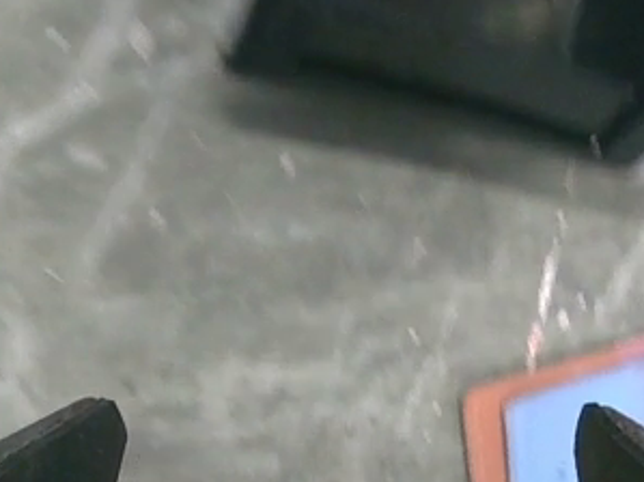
Given point [67, 160] and point [576, 381], return the one closer to the camera. Answer: point [67, 160]
Camera distance of point [156, 306] in centimetres? No need to be exact. Number only. Answer: 23
Quick one: depth of point [455, 470] in centimetres? No need to be exact. Number only. Answer: 26
